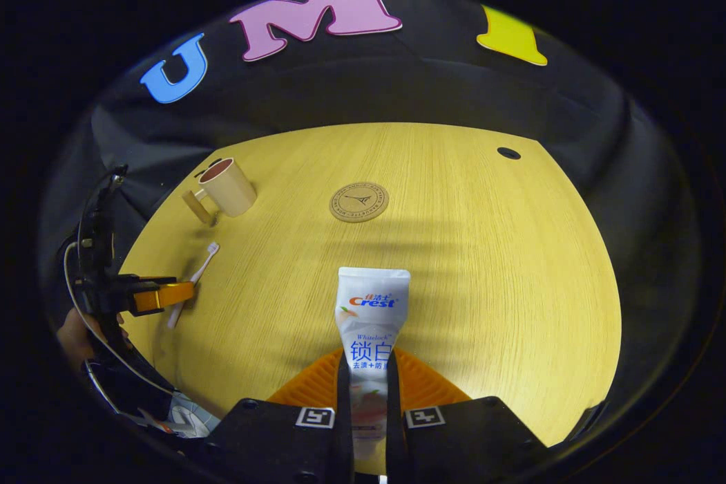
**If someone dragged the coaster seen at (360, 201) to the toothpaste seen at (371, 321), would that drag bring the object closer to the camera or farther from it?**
closer

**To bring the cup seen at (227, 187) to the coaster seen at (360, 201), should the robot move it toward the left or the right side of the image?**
right

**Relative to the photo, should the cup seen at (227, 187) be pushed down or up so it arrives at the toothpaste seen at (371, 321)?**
down

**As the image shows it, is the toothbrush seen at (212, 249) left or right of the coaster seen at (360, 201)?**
left

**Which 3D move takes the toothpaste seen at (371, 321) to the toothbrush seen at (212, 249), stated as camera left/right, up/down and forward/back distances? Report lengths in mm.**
left by 277 / up by 60 / forward by 205

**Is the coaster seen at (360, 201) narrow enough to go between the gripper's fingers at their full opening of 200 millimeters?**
Yes

